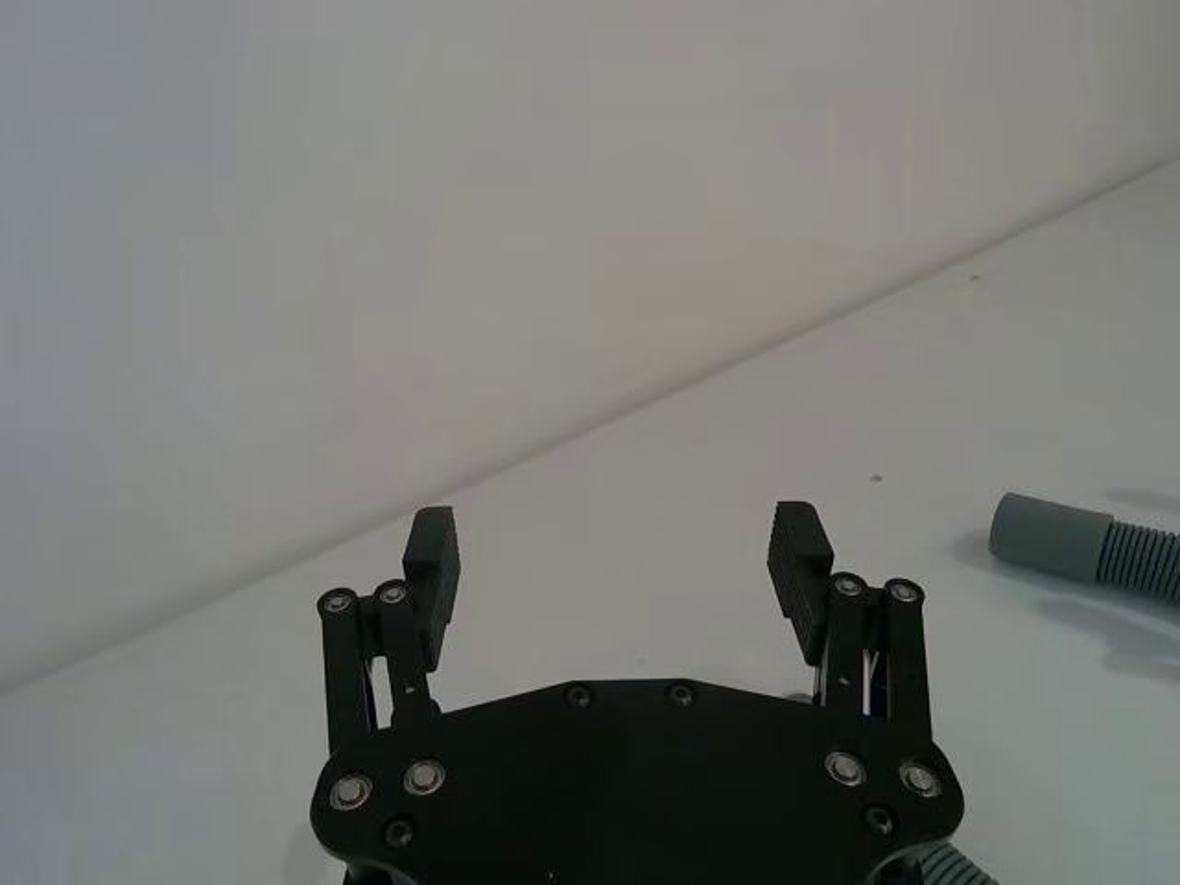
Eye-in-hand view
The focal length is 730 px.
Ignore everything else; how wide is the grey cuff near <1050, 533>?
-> 2.6 cm
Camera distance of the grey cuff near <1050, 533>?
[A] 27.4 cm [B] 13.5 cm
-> [A] 27.4 cm
